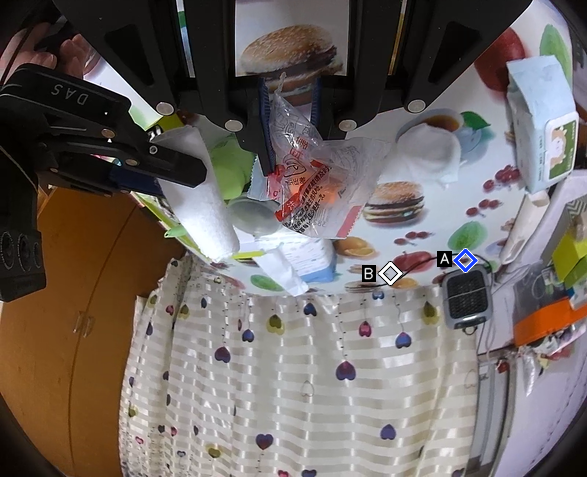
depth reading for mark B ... 0.46 m.
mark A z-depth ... 0.38 m.
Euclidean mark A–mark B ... 0.18 m.
